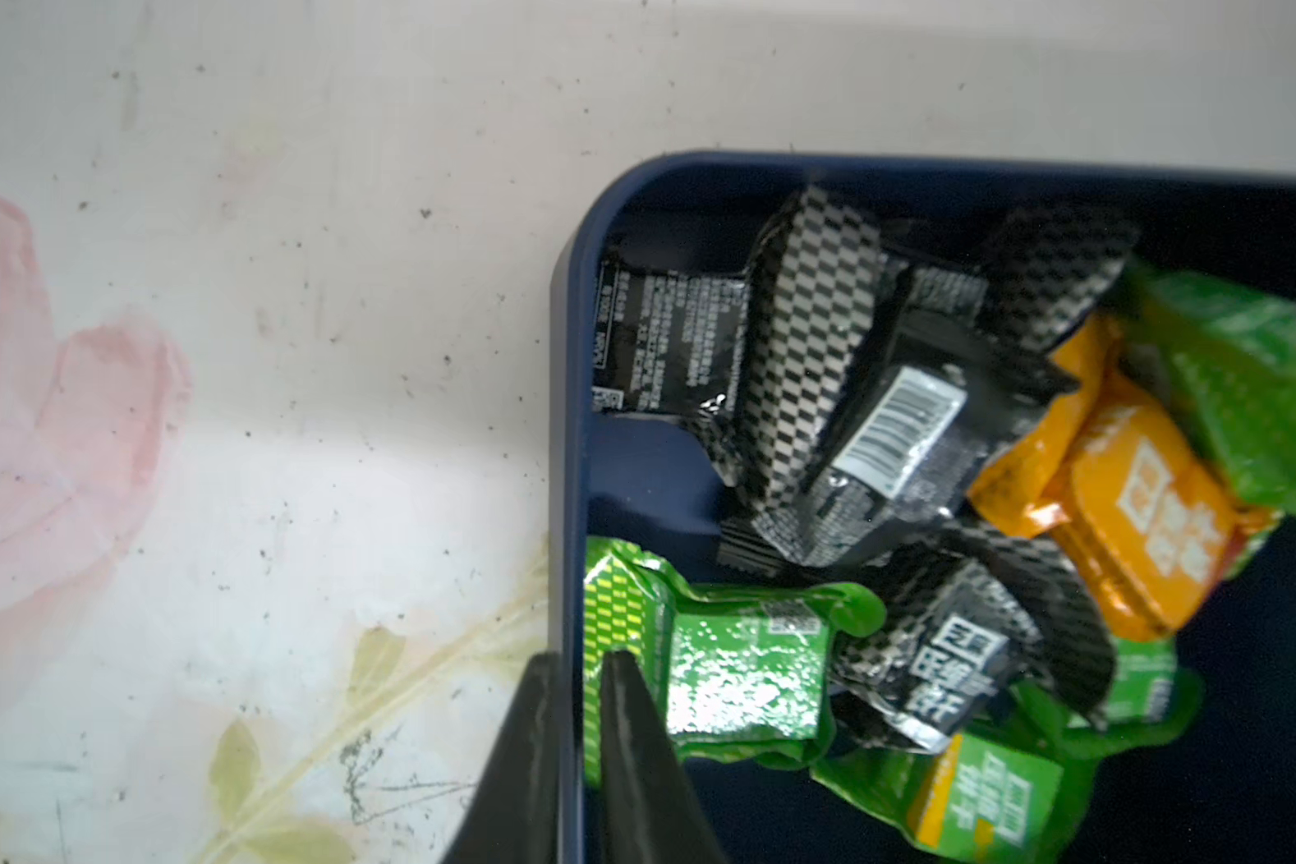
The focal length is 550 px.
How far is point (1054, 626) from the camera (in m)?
0.14
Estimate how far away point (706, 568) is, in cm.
15.4
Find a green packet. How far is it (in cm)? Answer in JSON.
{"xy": [726, 646], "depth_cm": 13.8}
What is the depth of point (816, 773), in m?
0.15
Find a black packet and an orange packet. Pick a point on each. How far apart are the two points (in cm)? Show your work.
Black packet: pixel (923, 674), depth ≈ 14.2 cm
Orange packet: pixel (1011, 499), depth ≈ 13.0 cm
Difference in the image plane ≈ 4.7 cm
Depth difference = 14.2 - 13.0 = 1.2 cm
Straight-line distance = √(difference in the image plane² + depth difference²) = √(4.7² + 1.2²) = 4.9 cm
